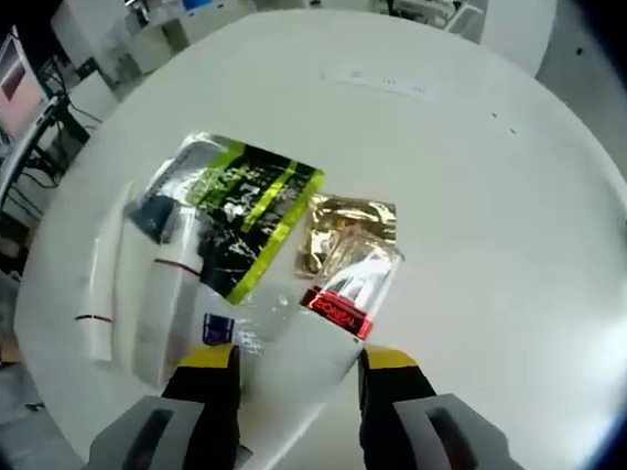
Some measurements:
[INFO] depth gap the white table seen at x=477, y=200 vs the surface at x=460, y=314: 36 millimetres
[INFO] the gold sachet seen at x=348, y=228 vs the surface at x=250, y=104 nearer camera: the gold sachet seen at x=348, y=228
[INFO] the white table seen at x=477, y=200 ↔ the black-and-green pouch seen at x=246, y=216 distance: 193 millimetres
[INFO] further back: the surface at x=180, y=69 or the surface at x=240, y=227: the surface at x=180, y=69
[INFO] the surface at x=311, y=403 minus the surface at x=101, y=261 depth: -57 millimetres
